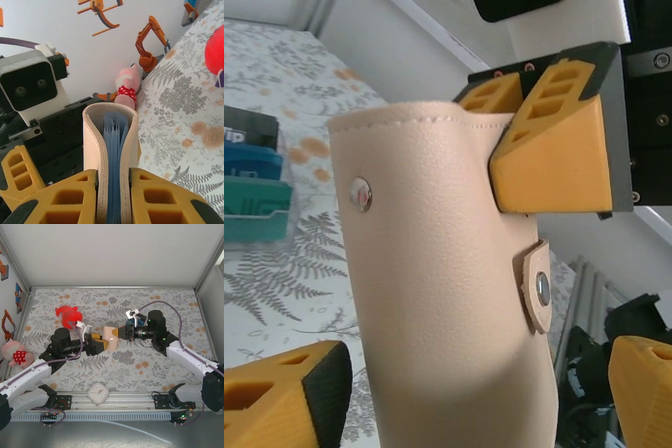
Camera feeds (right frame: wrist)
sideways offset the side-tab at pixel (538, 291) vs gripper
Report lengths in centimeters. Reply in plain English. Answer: The sideways correction needed to align the end effector with the side-tab at pixel (538, 291) is 1.6cm to the right.
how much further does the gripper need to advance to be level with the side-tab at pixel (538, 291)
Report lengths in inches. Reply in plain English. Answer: The remaining forward travel before the fingers are even with the side-tab at pixel (538, 291) is 0.7in.
